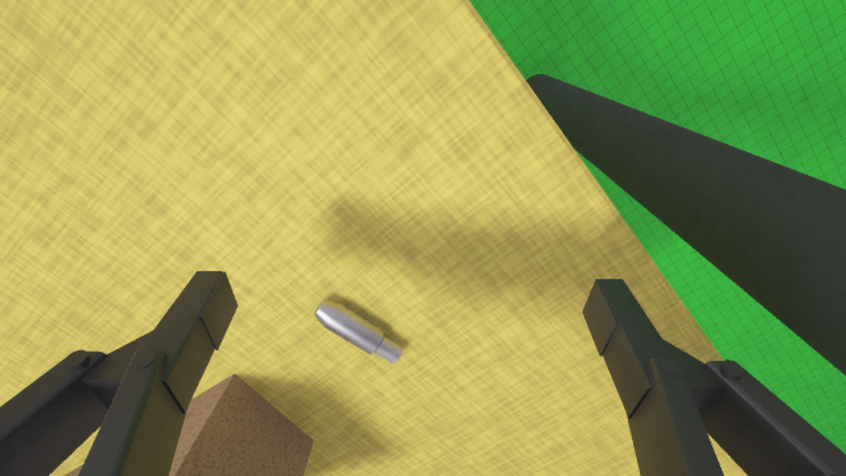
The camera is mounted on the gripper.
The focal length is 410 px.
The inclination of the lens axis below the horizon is 63°.
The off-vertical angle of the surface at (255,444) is 0°.
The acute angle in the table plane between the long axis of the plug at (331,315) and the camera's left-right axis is 39°.
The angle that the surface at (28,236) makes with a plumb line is 90°.
